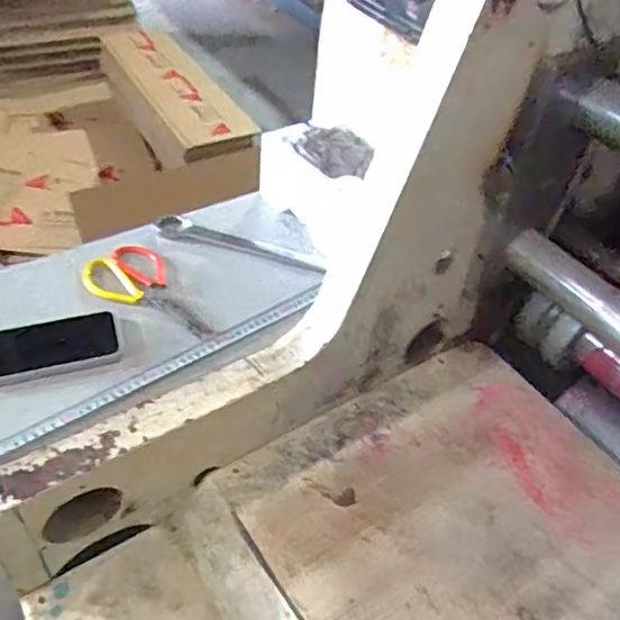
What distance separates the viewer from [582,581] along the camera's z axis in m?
0.724

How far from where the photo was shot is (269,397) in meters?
0.754

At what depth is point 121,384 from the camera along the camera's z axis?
712 millimetres

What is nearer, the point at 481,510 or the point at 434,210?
the point at 434,210

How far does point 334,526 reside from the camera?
742 mm

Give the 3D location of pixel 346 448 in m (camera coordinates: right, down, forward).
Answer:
(0.048, 0.181, 0.818)

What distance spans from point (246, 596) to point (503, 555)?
304 millimetres

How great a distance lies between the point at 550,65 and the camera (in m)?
0.617

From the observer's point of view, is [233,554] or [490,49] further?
[233,554]

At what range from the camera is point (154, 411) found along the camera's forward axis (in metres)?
0.693

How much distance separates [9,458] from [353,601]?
1.287 feet

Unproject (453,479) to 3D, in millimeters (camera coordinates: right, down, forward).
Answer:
(183, 216, 801)

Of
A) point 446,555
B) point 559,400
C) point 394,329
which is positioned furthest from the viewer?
point 559,400

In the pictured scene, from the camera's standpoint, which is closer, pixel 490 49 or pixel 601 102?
pixel 490 49

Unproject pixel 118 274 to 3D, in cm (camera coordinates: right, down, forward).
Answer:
(-25.7, -4.7, 84.2)

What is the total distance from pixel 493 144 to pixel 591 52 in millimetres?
152

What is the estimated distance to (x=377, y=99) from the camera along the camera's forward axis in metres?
0.942

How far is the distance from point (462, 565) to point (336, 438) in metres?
0.214

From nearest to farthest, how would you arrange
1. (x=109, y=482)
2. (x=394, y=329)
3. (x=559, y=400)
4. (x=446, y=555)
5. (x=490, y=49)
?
(x=490, y=49), (x=109, y=482), (x=446, y=555), (x=394, y=329), (x=559, y=400)

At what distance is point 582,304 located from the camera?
0.719m

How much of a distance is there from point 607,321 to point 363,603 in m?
0.415

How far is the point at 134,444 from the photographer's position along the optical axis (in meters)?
0.664

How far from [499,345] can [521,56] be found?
1.581ft
